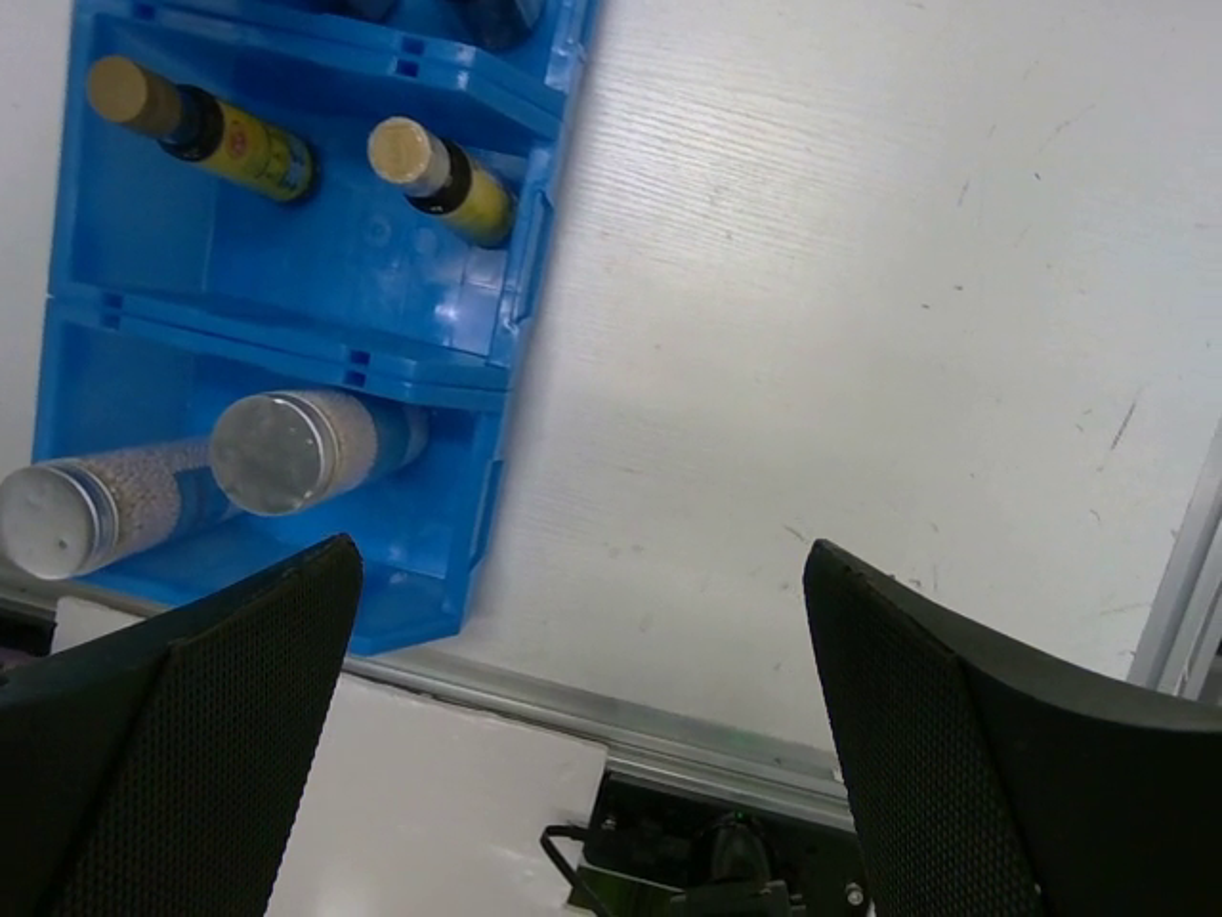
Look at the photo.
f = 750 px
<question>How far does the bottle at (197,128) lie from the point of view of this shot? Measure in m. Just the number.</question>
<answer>0.358</answer>
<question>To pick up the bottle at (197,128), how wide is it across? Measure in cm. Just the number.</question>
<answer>3.3</answer>
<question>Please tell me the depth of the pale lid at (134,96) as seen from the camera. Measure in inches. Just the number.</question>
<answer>12.7</answer>
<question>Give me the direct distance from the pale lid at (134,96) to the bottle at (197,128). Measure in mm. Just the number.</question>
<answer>36</answer>
